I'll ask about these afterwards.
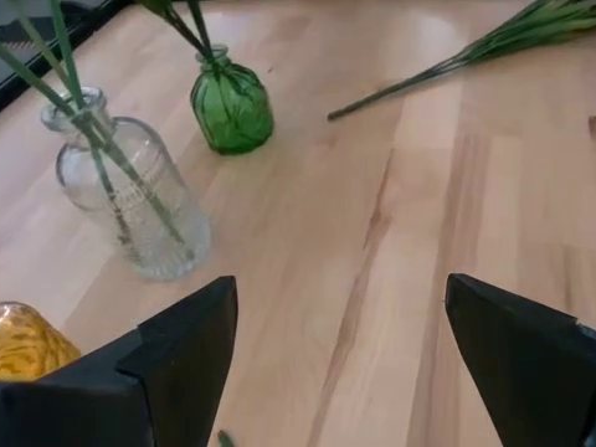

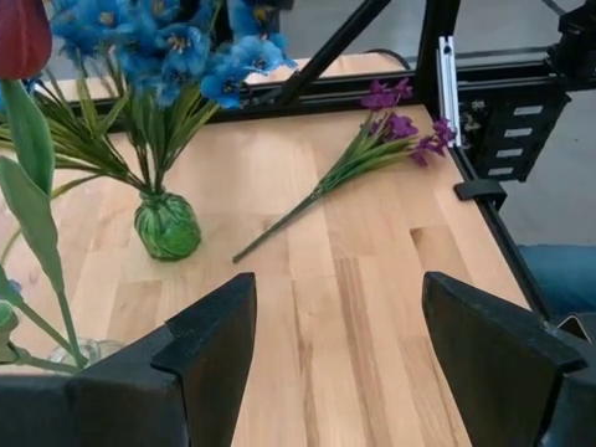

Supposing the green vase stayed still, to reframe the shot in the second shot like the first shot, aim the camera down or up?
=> Down
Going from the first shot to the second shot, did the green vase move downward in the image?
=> Yes
